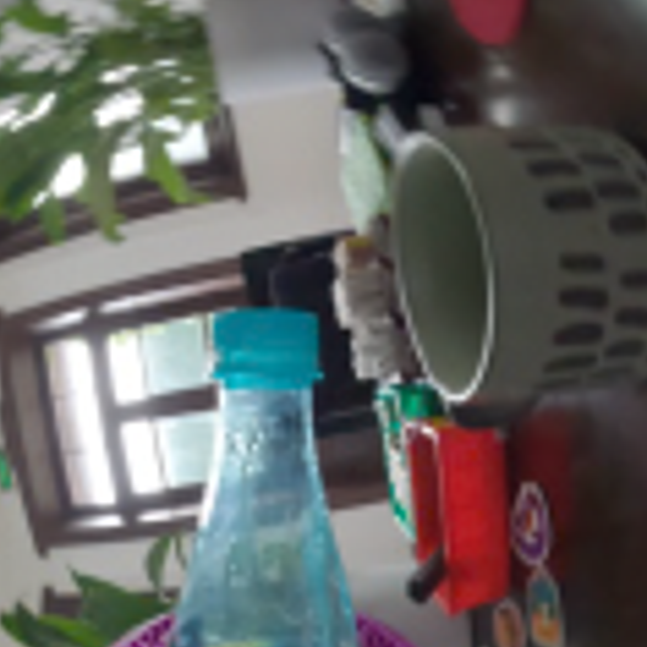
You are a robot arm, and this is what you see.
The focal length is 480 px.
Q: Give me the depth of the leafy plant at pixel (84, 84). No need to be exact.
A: 20 inches.
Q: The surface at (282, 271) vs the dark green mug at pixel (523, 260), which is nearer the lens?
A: The dark green mug at pixel (523, 260).
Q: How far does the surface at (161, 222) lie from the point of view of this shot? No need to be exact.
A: 128 inches.
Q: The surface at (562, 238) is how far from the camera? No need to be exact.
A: 5 inches.
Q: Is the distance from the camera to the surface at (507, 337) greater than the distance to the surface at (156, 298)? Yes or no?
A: No.
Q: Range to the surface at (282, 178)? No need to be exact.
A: 127 inches.
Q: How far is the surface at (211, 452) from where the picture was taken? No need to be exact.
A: 140 inches.
